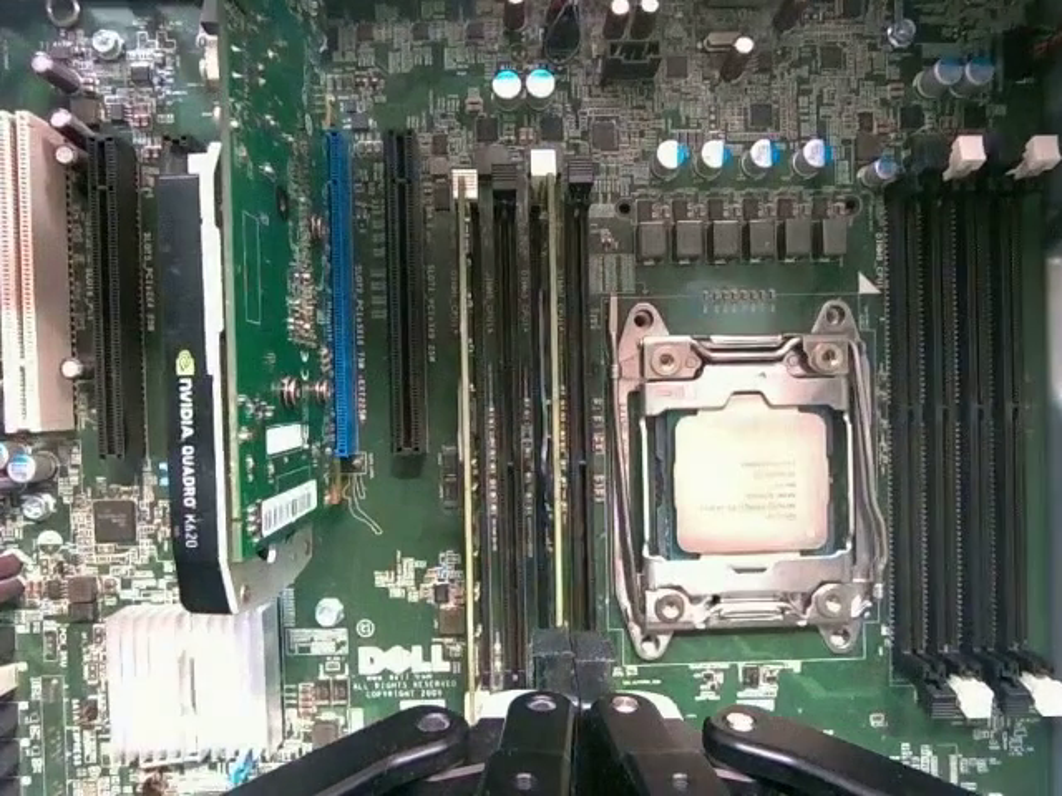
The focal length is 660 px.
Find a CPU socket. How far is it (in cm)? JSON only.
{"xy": [750, 481], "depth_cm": 18.5}
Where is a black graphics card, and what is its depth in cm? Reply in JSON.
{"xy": [201, 382], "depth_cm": 12.0}
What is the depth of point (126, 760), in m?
0.190
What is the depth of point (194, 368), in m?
0.120
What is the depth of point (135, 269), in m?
0.186
